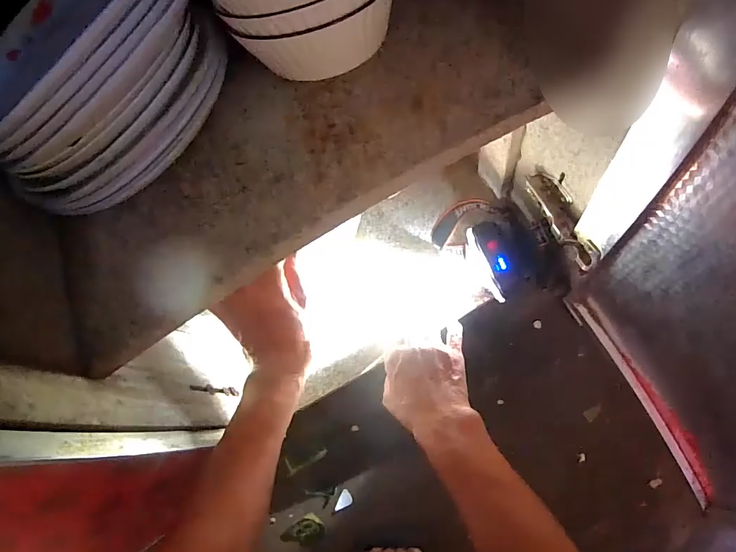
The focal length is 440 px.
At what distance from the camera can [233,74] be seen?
30.9 cm

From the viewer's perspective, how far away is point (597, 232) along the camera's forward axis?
0.356 meters

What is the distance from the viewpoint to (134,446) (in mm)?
253

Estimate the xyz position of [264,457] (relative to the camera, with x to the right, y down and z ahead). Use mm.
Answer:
(-90, 154, 342)

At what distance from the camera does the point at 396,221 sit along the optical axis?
1.814 feet

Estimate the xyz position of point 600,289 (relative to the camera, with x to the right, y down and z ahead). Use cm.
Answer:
(25.8, 1.2, 43.7)

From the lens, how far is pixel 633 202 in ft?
0.918

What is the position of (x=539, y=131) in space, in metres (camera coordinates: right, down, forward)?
(0.163, -0.141, 0.379)

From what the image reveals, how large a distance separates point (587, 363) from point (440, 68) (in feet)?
1.659

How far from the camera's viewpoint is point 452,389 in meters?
0.389

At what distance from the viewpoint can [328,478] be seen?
1.976 feet

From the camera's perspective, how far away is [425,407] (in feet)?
1.236

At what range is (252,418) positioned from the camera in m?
0.361

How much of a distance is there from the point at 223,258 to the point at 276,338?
0.481 ft

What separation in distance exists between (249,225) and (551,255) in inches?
14.32
